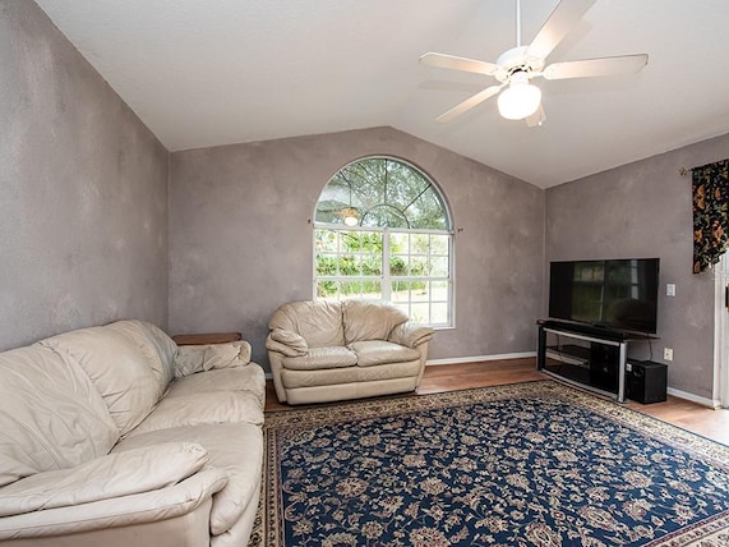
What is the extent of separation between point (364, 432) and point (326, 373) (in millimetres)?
711

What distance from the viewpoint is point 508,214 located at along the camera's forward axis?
507 centimetres

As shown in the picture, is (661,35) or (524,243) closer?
(661,35)

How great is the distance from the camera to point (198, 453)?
1.18 meters

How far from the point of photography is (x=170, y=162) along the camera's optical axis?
3987 millimetres

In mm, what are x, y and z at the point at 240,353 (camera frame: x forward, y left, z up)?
(3018, 1014, -658)

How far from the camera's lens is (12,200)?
1.69 m

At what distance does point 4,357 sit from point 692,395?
199 inches

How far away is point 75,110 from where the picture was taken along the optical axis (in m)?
2.18

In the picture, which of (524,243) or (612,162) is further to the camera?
(524,243)

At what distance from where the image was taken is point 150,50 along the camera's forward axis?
7.43 ft

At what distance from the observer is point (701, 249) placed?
3.25 metres

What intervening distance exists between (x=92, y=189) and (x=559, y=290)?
4763mm

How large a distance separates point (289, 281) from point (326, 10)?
2775mm

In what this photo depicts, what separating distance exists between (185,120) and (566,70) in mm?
3055

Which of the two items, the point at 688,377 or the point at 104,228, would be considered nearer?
the point at 104,228

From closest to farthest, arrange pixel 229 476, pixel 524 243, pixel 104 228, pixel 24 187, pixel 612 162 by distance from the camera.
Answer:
pixel 229 476 → pixel 24 187 → pixel 104 228 → pixel 612 162 → pixel 524 243

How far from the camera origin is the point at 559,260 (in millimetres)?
4952

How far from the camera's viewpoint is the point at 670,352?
3.59m

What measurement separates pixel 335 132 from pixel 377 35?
194 cm

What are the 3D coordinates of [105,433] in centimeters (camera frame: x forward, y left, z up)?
(167, 116, -72)

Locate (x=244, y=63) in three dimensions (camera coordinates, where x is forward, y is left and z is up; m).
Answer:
(2.56, 0.83, 1.47)

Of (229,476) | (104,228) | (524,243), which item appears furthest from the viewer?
(524,243)
